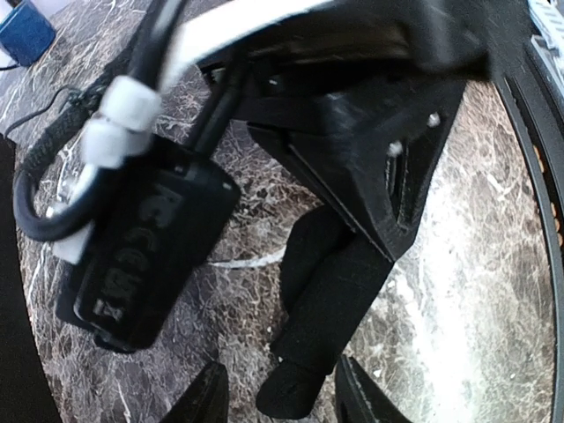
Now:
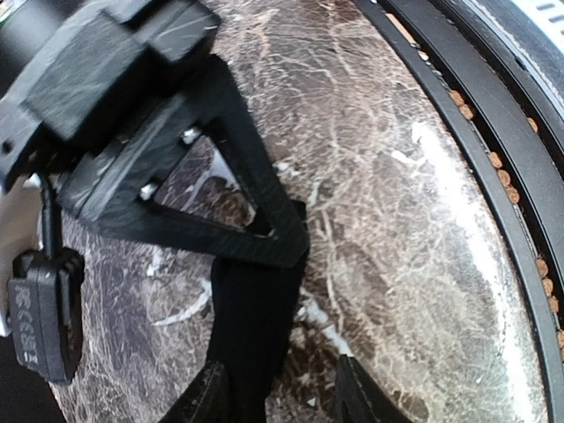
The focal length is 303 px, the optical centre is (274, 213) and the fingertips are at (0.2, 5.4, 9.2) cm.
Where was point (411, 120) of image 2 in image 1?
[505, 156]
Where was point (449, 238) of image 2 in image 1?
[516, 255]
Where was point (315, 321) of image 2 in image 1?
[402, 296]
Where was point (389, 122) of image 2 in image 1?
[489, 151]
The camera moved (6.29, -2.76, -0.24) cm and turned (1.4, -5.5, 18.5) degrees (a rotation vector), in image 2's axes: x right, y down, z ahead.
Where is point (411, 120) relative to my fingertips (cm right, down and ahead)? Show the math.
Same point in image 1: (505, 156)
Lens distortion: too large to triangulate
Depth by eye ≈ 12.6 cm
Right of the camera ≈ 6.4 cm
Down from the camera ≈ -4.3 cm
From the fingertips = (right, down, depth) - fingertips = (6.4, -4.3, 12.6) - (0.2, 5.4, 9.2) = (6.2, -9.7, 3.4) cm
Between the fingers? no
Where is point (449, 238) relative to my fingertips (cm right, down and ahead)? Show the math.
Same point in image 1: (516, 255)
Lens distortion: too large to triangulate
Depth by eye ≈ 10.8 cm
Right of the camera ≈ 7.1 cm
Down from the camera ≈ 1.0 cm
From the fingertips = (right, down, depth) - fingertips = (7.1, 1.0, 10.8) - (0.2, 5.4, 9.2) = (6.9, -4.4, 1.6) cm
Between the fingers? no
